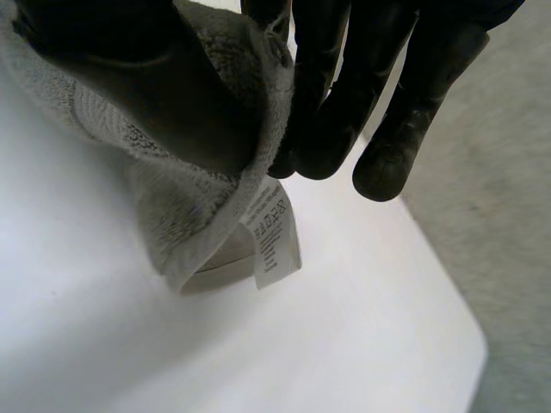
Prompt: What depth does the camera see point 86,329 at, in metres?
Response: 0.248 metres.

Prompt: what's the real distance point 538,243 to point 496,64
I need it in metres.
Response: 0.301 metres.

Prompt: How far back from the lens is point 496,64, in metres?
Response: 0.541 metres.

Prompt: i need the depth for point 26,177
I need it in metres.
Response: 0.274 metres.

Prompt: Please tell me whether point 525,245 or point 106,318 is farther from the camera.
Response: Point 525,245.

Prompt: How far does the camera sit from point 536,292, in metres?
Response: 0.569 metres.

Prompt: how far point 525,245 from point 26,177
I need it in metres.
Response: 0.699 metres.

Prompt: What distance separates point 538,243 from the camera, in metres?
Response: 0.554 metres.

